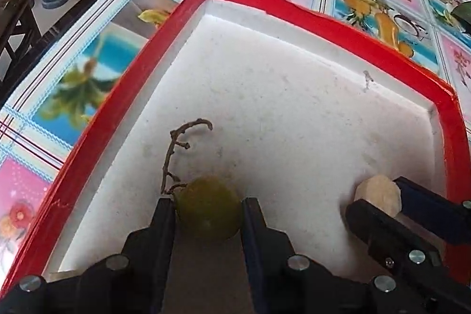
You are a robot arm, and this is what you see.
the green fruit @ (208, 208) span across (centimetres)	2.5
measured depth of the green fruit @ (208, 208) (centimetres)	10.7
